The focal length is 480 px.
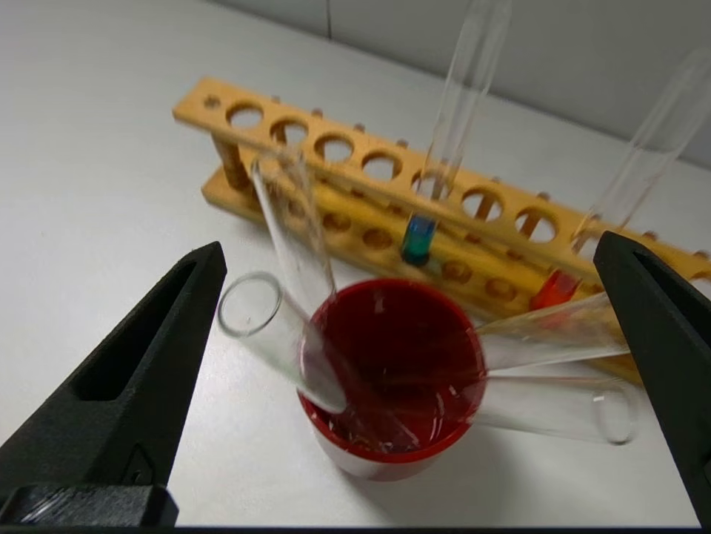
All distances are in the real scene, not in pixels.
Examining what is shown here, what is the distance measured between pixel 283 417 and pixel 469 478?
11.0cm

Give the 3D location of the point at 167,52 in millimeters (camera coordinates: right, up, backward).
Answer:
(-177, 203, -463)

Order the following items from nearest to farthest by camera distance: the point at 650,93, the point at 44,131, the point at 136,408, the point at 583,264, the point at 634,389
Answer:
the point at 136,408
the point at 583,264
the point at 634,389
the point at 650,93
the point at 44,131

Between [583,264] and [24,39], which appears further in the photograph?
[24,39]

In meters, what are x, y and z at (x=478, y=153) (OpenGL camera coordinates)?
(0.102, 0.094, -0.395)

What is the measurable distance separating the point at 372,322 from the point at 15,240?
0.269m

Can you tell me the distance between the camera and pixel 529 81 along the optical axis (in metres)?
0.410

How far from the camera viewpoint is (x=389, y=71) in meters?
0.452

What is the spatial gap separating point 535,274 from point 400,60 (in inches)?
10.23

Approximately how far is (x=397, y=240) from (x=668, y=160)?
0.577 feet

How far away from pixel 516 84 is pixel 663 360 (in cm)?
38.0

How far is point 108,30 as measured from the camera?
481 millimetres

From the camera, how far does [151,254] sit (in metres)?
0.337

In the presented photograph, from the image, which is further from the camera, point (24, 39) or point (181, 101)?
point (24, 39)

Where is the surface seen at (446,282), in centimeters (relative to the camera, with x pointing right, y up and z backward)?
(5.9, -1.0, -31.2)

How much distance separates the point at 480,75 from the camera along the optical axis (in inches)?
7.40

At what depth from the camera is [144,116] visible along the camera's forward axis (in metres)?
0.414

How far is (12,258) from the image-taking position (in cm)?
33.4

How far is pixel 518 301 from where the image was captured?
11.98 inches

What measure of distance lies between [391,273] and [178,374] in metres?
0.233

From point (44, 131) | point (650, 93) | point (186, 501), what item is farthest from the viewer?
point (44, 131)

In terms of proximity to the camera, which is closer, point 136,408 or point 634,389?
point 136,408

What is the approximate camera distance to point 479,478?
0.855 feet
